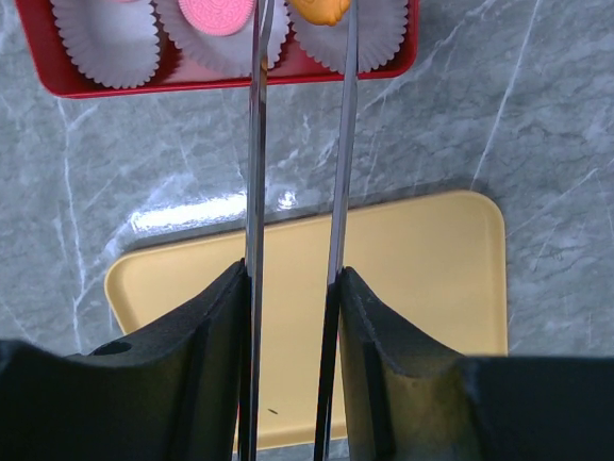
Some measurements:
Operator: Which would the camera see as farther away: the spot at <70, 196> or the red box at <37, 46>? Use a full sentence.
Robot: Between the spot at <70, 196> and the red box at <37, 46>, the more distant from the lens is the spot at <70, 196>.
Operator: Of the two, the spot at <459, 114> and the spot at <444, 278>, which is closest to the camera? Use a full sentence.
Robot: Between the spot at <459, 114> and the spot at <444, 278>, the one that comes first in depth is the spot at <459, 114>.
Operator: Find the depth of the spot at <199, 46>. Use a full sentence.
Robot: Looking through the camera, the spot at <199, 46> is about 9.9in away.
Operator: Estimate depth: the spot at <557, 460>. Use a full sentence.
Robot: The spot at <557, 460> sits 1.2in from the camera.
